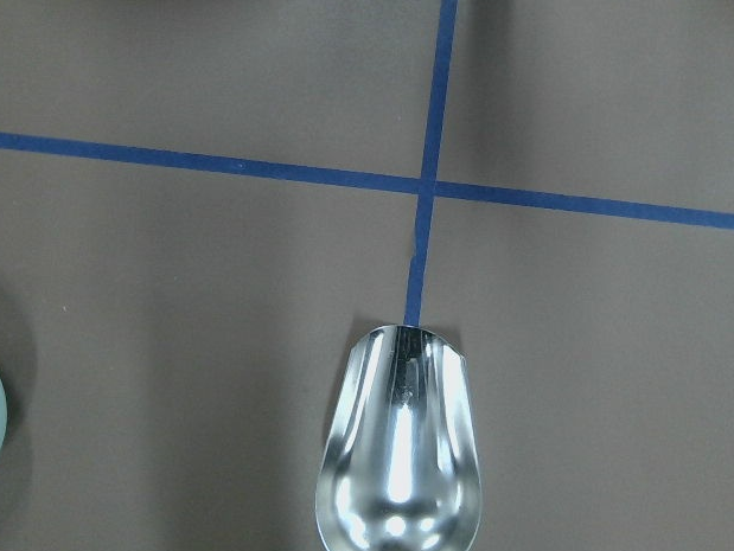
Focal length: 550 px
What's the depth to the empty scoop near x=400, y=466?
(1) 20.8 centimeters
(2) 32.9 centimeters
2
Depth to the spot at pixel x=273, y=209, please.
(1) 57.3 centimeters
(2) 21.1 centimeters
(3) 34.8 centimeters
3
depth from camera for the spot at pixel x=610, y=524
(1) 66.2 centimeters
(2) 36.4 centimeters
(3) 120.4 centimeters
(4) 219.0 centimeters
2
